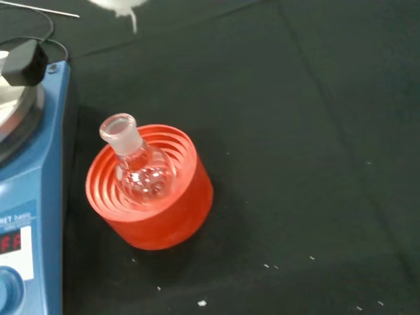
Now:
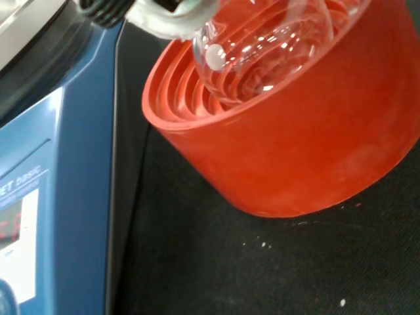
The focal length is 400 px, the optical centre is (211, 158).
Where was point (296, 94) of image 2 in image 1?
[155, 218]
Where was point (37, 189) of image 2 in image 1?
[29, 226]
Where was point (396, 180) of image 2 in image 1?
[187, 243]
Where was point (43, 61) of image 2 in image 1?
[20, 137]
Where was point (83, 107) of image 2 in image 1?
[49, 178]
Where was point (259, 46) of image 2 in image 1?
[146, 175]
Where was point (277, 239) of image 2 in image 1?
[139, 259]
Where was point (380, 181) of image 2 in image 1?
[181, 242]
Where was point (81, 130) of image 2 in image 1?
[49, 193]
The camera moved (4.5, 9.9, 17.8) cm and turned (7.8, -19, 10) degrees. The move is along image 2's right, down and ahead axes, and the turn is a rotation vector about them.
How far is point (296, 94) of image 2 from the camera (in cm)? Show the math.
Match in image 1: (155, 218)
Lens distortion: small
Corrected for the turn = (155, 218) rotated by (-7.8, 19, -10) degrees = (306, 274)
Disparity in y = 274 - 94 = 180 px
Pixels from centre = 274 - 158 = 116 px
Depth = (focal length · move down - pixels from centre · move ahead) / disparity = (400 · 9.9 - 116 · 17.8) / 180 = (3960 - 2064.8) / 180 = 1895.2 / 180 = 10.5 cm
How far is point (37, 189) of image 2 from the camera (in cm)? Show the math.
Match in image 1: (29, 226)
Lens distortion: small
Corrected for the turn = (29, 226) rotated by (-7.8, 19, -10) degrees = (187, 294)
Disparity in x = 187 - 37 = 150 px
Pixels from centre = 187 - 211 = -24 px
Depth = (focal length · move right - pixels from centre · move ahead) / disparity = (400 · 4.5 - (-24) · 17.8) / 150 = (1800 - (-427.2)) / 150 = 2227.2 / 150 = 14.8 cm
